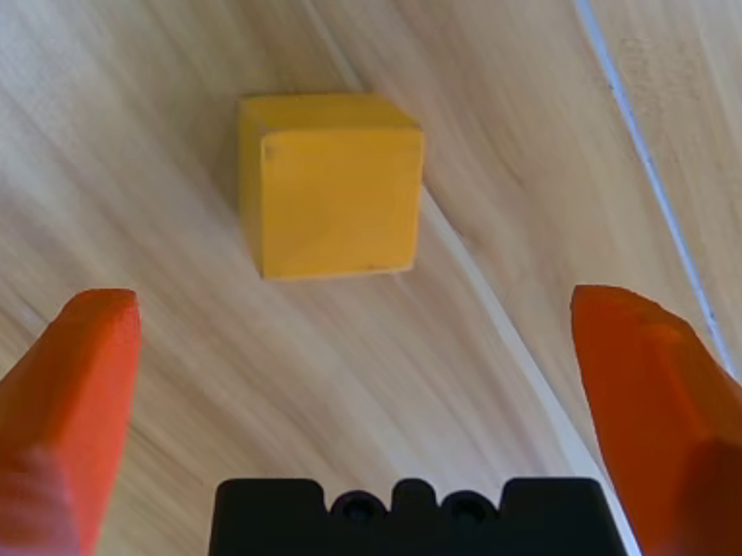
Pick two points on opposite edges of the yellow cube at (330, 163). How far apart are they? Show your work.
Real span: about 5.0 cm
Endpoints: (330, 93), (330, 276)
Span in the image = 276 - 93 = 183 px
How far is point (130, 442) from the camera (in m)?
0.247
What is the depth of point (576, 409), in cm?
29.0
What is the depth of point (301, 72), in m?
0.209
